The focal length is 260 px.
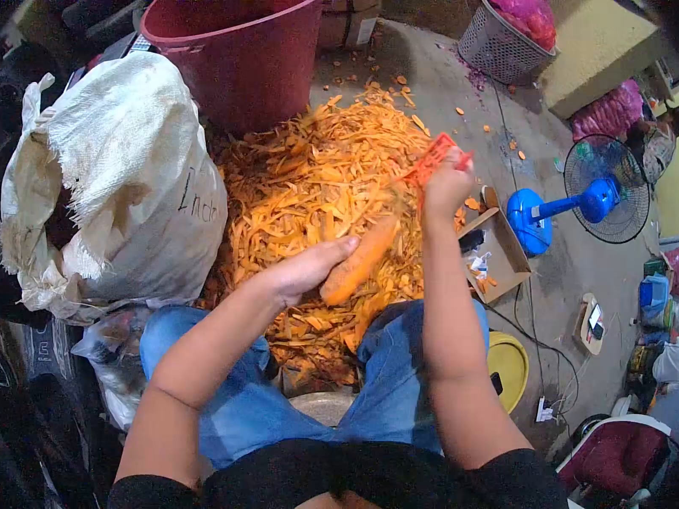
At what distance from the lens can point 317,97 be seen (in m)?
0.857

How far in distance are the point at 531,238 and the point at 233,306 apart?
1.106m

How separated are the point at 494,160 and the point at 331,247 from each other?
1053mm

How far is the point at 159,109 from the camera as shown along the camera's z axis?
22.5 centimetres

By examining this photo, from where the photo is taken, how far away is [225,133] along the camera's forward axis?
745mm

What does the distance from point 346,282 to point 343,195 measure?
0.350 meters

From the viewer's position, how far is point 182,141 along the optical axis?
0.292m

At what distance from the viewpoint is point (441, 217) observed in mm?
303

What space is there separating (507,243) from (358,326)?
57.9 cm

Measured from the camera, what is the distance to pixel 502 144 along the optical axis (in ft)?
3.197

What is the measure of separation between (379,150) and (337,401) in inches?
24.50

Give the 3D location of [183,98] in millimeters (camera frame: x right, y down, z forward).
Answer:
(-214, -217, 265)

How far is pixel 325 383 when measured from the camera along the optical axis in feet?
2.576

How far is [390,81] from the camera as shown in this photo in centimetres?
91.0

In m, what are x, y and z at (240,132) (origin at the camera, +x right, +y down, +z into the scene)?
(-0.319, -0.398, 0.737)

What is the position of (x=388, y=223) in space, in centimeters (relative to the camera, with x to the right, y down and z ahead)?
(5.5, -3.5, 29.1)

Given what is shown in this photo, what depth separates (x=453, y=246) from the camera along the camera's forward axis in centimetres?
30.6

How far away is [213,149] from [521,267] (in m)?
1.150
